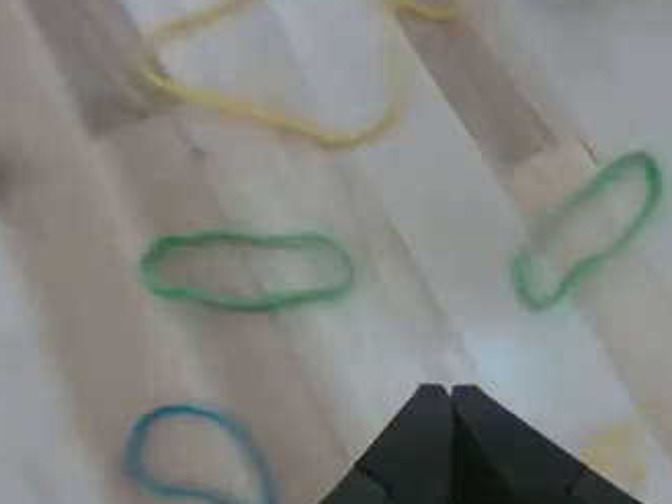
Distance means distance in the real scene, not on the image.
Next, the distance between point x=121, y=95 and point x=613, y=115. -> Measured in 3D, the distance from point x=121, y=95 to point x=613, y=115 is 19.6 centimetres.
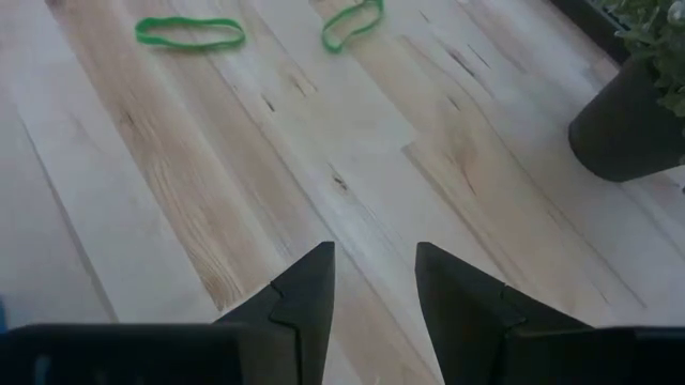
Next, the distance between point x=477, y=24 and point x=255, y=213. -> Measured in 3D, the distance from point x=477, y=24 to point x=255, y=213 is 26.5 centimetres.
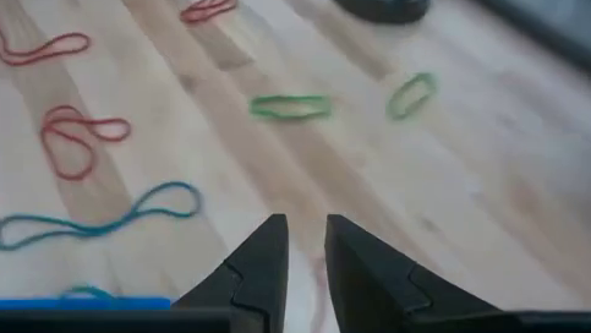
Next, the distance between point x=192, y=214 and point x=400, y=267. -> Measured in 3D, the distance from point x=192, y=214 to point x=400, y=267 is 24.6 centimetres.
